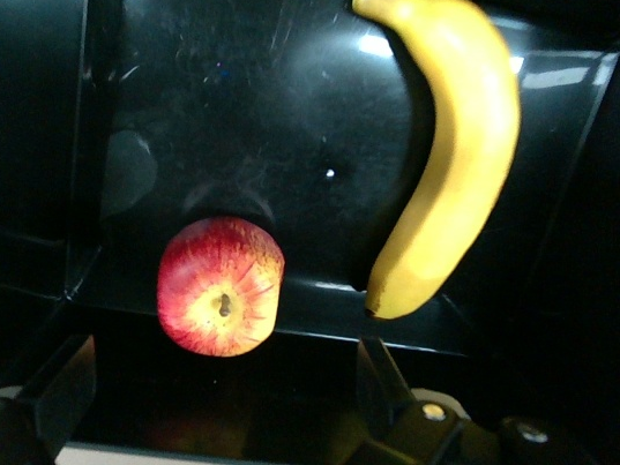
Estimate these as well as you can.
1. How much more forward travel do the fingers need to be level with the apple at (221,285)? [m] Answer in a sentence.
Depth-wise, along the approach, the apple at (221,285) lies in front of the fingers by 0.054m.
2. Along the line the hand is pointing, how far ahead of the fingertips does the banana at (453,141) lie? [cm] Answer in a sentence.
Looking down the gripper's axis, the fingertips are behind the banana at (453,141) by 7.8cm.
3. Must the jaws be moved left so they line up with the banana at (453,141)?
nope
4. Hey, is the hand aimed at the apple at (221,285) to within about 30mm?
yep
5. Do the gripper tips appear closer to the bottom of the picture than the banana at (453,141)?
Yep.
